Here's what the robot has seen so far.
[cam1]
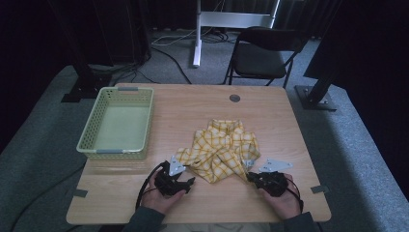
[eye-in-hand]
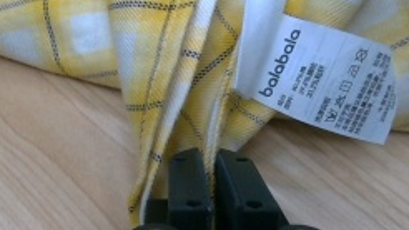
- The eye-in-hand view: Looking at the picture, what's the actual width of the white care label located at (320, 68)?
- 2.9 cm
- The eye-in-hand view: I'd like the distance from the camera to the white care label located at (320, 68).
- 11.2 cm
